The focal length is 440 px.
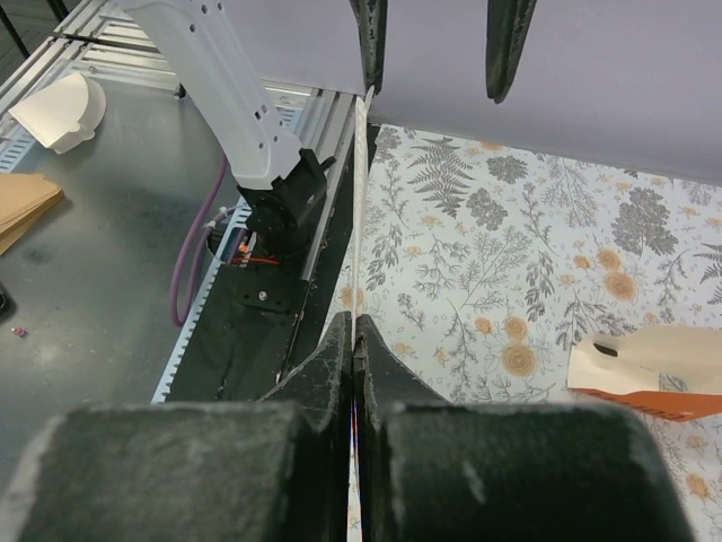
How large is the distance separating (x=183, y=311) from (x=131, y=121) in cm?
35.8

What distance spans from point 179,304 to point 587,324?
1.637 ft

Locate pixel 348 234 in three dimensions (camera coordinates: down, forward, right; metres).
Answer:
(-0.052, 0.601, -0.015)

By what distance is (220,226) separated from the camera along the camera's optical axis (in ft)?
1.958

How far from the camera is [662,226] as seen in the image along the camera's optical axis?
61.9 cm

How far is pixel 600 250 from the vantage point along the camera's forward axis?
1.956 feet

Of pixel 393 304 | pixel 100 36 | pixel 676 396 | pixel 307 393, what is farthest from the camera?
pixel 100 36

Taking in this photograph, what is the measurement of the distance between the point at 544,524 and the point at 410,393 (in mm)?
54

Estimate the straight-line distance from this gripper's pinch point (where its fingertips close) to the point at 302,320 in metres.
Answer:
0.395

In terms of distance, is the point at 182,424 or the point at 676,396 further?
the point at 676,396

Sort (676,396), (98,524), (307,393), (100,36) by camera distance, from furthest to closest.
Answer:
1. (100,36)
2. (676,396)
3. (307,393)
4. (98,524)

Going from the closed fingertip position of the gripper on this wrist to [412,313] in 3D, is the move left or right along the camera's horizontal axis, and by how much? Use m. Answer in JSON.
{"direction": "right", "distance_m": 0.067}

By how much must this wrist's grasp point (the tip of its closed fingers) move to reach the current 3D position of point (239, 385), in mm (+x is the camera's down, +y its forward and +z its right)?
(107, 338, -130)

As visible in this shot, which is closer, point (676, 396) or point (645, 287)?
point (676, 396)

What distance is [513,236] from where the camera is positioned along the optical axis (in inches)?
23.75

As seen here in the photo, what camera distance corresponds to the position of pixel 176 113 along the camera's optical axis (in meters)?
0.702

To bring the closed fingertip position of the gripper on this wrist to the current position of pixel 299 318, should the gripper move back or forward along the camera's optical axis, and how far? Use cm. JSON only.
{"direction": "forward", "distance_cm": 38.5}

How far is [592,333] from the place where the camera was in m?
0.535

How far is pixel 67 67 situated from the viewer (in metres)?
0.755

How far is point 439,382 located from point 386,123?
427 millimetres

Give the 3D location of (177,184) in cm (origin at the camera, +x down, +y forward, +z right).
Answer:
(-12.5, 62.8, -25.9)

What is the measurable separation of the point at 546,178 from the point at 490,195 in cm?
9.7

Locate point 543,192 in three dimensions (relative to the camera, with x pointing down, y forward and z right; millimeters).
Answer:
(-117, 645, 270)

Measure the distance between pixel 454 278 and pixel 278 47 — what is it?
1.502ft

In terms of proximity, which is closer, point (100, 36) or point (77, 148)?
point (77, 148)

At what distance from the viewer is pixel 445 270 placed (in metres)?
0.573

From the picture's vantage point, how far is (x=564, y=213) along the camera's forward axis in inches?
24.66
